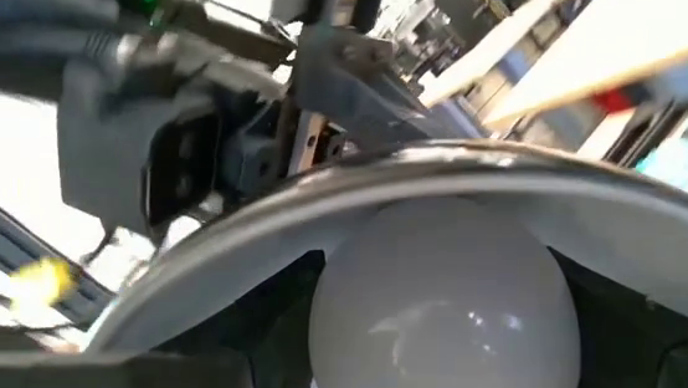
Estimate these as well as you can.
pixel of the white frosted lightbulb: [442, 309]
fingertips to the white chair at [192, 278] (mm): Not in the image.
